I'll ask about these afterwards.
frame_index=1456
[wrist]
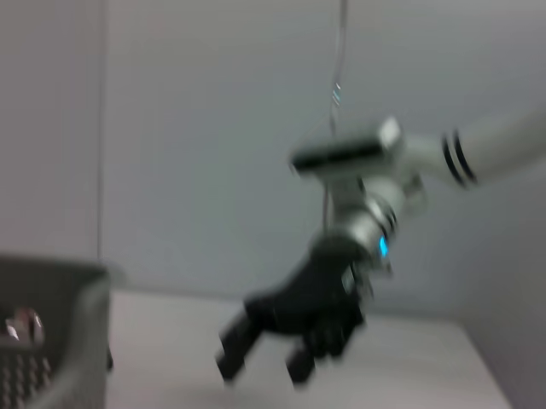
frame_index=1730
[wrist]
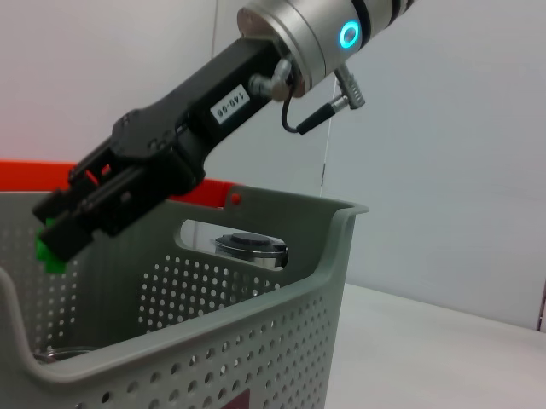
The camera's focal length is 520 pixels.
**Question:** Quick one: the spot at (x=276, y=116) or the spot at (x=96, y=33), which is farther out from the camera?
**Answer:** spot at (x=276, y=116)

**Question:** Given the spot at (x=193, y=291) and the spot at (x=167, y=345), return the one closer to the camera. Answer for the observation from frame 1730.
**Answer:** spot at (x=167, y=345)

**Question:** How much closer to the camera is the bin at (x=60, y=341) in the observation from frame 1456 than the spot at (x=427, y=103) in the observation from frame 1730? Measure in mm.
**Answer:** 537

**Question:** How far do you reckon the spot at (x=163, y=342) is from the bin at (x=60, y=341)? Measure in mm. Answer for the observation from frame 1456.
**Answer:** 320

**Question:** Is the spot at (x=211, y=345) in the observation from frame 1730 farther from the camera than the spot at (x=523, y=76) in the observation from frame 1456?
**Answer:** No.

